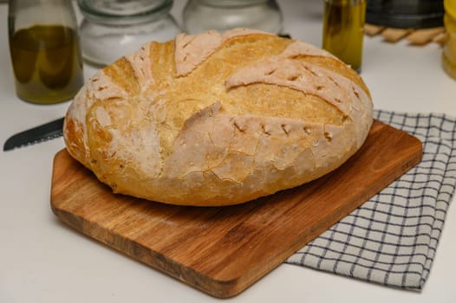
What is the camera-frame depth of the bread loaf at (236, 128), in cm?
98.9
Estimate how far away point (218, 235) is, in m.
0.975
